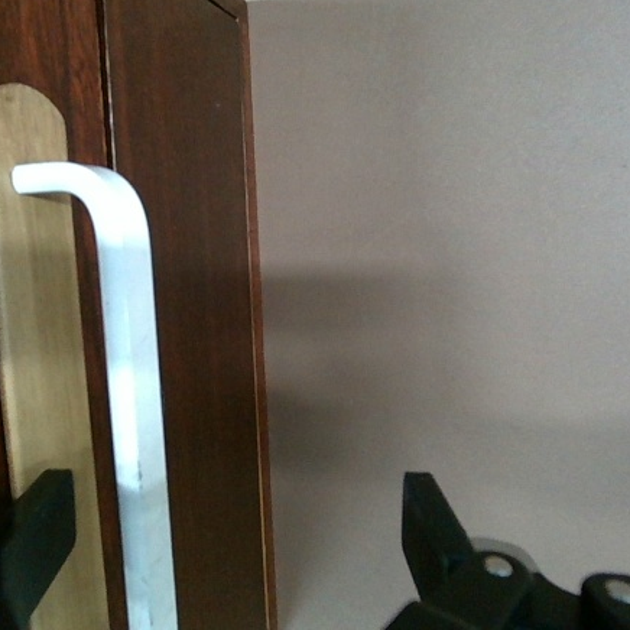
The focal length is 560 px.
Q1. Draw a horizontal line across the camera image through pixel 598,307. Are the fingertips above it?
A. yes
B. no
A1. B

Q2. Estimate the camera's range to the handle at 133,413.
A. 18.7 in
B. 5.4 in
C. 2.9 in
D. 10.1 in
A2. B

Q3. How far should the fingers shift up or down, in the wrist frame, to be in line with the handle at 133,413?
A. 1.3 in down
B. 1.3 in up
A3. B

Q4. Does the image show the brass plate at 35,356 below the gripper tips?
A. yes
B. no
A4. B

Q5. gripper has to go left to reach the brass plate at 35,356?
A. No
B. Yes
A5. B

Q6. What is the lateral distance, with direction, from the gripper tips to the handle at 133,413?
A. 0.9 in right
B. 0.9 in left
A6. B

